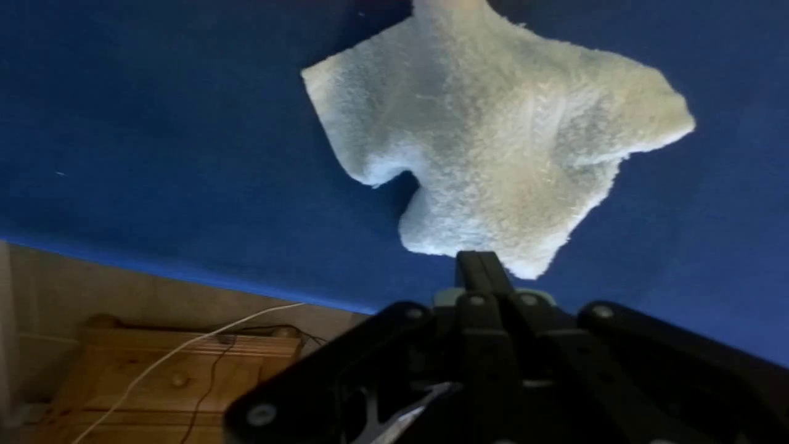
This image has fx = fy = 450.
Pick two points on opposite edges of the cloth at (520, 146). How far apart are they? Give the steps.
Actual size ~ 15.0 cm
Endpoints: (401, 22), (585, 215)
Size in the image = sqrt((585 - 401)**2 + (215 - 22)**2) = 267 px
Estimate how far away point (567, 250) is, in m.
0.365
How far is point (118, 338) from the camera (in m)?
1.297
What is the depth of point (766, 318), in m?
0.443
